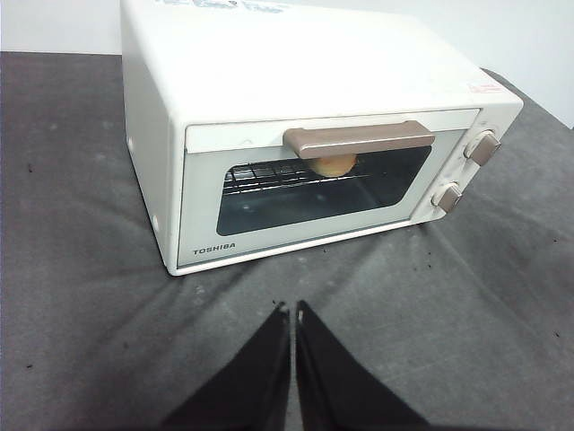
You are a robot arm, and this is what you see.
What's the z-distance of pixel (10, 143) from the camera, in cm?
48.6 centimeters

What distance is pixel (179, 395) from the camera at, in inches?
13.3 inches

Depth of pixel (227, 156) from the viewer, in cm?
30.5 centimeters

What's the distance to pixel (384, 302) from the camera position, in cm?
45.7 centimeters

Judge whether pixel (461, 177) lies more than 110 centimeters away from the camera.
no

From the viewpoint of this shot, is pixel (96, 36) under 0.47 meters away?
no

